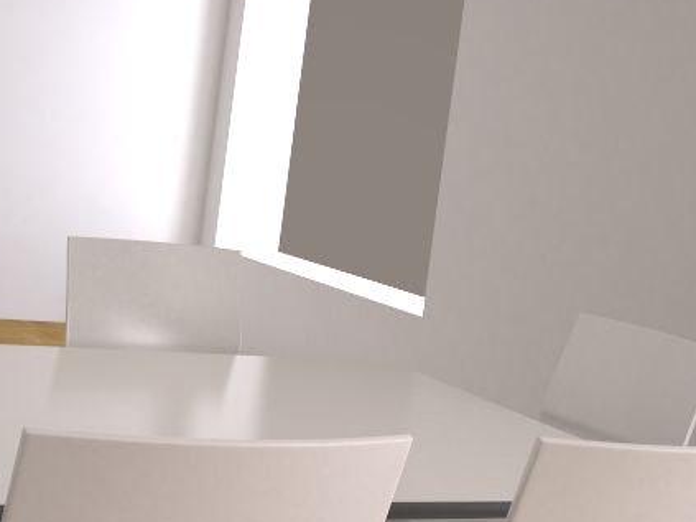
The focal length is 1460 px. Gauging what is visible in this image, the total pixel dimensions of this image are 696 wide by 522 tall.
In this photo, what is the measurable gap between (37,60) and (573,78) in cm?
356

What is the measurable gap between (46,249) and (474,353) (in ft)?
10.2

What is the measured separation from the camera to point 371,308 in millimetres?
6715

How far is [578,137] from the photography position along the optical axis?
5440 millimetres

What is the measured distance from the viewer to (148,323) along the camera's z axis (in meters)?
3.72

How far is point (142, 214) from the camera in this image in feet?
27.4

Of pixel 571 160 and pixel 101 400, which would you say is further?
pixel 571 160

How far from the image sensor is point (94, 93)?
812cm

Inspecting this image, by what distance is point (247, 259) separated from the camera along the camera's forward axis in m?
7.94

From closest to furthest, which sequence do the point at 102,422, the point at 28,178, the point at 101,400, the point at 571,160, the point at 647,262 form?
the point at 102,422
the point at 101,400
the point at 647,262
the point at 571,160
the point at 28,178

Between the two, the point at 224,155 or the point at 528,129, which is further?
the point at 224,155

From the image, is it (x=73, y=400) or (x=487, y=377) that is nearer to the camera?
(x=73, y=400)

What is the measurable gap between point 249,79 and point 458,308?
2.74 m

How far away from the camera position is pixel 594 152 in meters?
5.35

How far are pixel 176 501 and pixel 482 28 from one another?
4.68m

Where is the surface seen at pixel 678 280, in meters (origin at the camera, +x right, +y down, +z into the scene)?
(1.11, 0.07, 4.90)

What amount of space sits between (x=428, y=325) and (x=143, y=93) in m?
2.78

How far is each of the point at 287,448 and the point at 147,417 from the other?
3.41ft

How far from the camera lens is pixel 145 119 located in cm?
829

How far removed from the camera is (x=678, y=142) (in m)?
4.95

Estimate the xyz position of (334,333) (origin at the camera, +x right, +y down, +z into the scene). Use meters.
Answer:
(-0.06, 0.35, 7.01)

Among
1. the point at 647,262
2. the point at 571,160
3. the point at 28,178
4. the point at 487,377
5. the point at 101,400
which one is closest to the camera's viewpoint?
the point at 101,400

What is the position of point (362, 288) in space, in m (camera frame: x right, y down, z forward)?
(0.07, 0.14, 7.12)
